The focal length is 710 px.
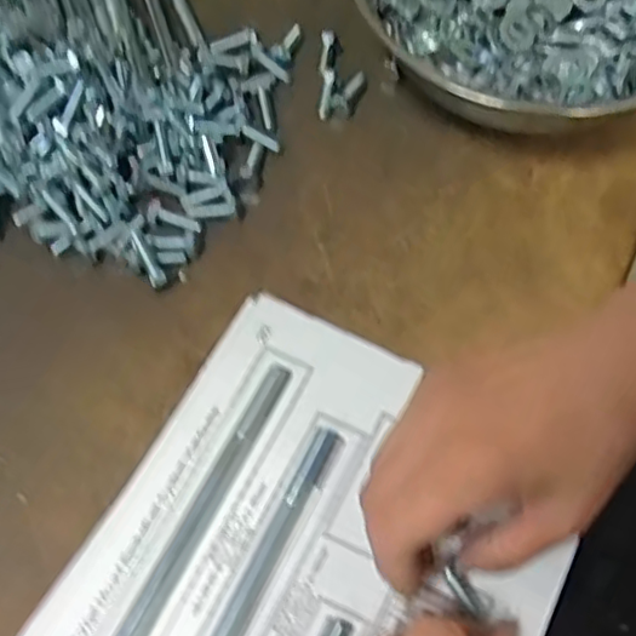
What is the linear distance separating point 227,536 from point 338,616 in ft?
0.201

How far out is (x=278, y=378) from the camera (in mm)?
346

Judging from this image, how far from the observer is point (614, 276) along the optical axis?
1.297 feet

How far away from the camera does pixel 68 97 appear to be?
17.41 inches

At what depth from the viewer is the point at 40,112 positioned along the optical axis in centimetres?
43.3

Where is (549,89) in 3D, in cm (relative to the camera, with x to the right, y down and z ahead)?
(14.0, -13.4, 43.2)

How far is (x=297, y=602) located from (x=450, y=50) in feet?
1.088

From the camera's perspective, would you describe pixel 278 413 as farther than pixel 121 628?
Yes

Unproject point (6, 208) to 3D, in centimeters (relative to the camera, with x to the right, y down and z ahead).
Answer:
(-17.0, -5.7, 43.0)

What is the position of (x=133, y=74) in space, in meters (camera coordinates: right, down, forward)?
(-0.106, -0.140, 0.458)

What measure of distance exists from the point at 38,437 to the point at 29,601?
3.18 inches

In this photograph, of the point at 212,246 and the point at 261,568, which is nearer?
the point at 261,568

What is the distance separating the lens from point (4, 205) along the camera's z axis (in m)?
0.430

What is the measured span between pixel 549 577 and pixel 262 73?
1.143ft

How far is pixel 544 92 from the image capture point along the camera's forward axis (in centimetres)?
43.2

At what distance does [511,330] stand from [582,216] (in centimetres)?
8.9

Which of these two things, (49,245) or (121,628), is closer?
(121,628)

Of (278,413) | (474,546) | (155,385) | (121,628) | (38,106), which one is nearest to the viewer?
(474,546)

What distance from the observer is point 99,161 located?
431mm

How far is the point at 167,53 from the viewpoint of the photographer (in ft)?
1.579

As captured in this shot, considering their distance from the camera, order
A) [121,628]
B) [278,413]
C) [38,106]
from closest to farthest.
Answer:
[121,628] < [278,413] < [38,106]

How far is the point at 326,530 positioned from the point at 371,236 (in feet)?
0.580

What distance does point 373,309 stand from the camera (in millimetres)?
396
